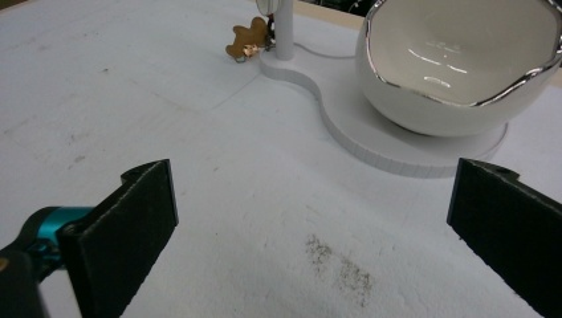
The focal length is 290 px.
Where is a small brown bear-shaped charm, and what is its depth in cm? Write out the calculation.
Position in the image: (251, 36)
Opposite edges: (227, 52), (266, 23)
Span in pixels = √((266 − 227)² + (52 − 23)²) = 49 px
True span ≈ 5.7 cm
Depth = focal length × true span / span in pixels = 290 × 5.7 / 49 = 33.7 cm
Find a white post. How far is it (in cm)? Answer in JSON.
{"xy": [284, 15], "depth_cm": 29.2}
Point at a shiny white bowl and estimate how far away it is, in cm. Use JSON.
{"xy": [459, 57], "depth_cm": 25.3}
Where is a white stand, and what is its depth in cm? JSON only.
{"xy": [406, 154], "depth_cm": 23.1}
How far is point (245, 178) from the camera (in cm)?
23.6
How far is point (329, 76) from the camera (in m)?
0.30
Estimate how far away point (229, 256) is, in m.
0.20
